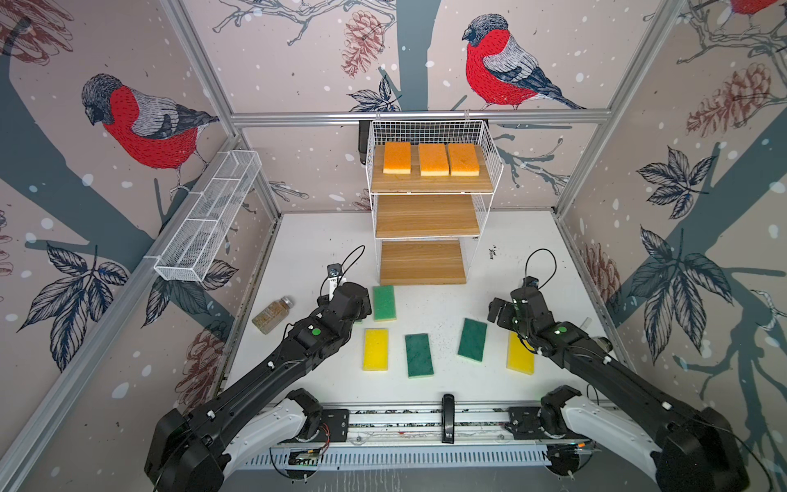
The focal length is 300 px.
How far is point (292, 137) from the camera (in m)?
1.03
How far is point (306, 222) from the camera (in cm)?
122.1
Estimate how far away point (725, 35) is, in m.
0.61
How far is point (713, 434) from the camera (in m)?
0.42
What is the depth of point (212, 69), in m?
0.84
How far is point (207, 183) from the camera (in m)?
0.81
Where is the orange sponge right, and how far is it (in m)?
(463, 161), 0.747 m
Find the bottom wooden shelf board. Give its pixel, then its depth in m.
(403, 263), 1.060 m
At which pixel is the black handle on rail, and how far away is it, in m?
(447, 402), 0.750 m
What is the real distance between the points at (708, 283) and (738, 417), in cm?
26.4
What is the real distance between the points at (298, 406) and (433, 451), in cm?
34.3
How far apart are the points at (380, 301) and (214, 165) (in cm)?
64.2
